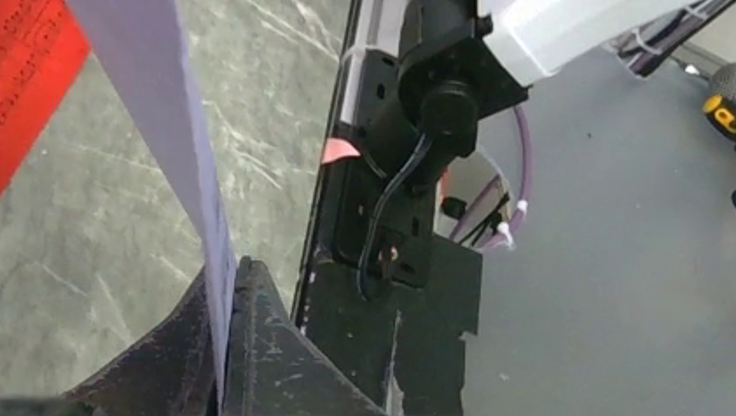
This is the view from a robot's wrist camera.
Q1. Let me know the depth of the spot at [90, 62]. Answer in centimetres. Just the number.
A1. 48

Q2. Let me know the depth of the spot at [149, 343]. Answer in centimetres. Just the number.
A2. 10

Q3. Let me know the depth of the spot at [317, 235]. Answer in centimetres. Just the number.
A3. 50

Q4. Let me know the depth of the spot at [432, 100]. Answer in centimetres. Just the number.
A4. 45

